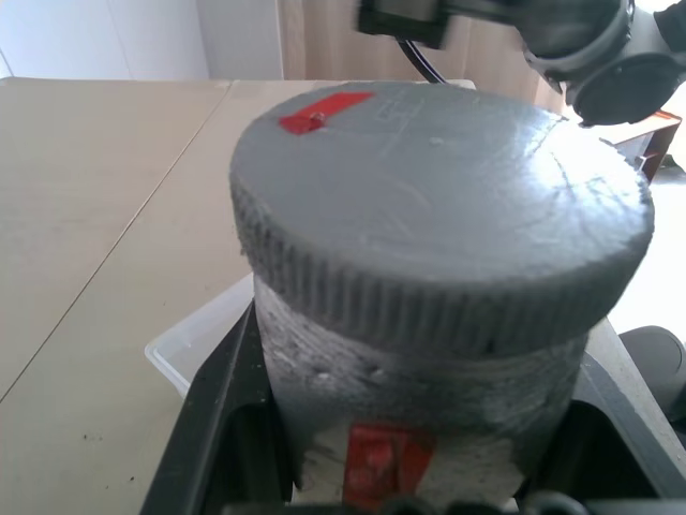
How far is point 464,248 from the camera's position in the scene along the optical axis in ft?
0.168

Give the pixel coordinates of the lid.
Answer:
[440,224]

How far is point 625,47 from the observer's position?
0.861ft

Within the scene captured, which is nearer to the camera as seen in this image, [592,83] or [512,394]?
[512,394]

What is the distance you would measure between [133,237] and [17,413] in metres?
0.169

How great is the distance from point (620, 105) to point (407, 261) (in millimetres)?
318

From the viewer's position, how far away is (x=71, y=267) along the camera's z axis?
0.345m

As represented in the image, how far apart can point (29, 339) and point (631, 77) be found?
0.442 metres

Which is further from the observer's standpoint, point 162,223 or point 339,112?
point 162,223

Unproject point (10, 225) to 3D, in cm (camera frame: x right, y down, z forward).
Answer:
(-31.2, -3.1, 39.0)

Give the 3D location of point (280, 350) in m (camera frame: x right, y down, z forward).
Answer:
(-0.009, 0.013, 0.058)

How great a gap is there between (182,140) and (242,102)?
0.475 ft

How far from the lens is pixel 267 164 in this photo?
0.061 meters

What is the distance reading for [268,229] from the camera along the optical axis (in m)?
0.054

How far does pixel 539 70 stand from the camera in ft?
0.927

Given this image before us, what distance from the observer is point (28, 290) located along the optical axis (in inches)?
12.83

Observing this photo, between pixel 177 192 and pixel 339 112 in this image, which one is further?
pixel 177 192

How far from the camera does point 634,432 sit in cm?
6.0
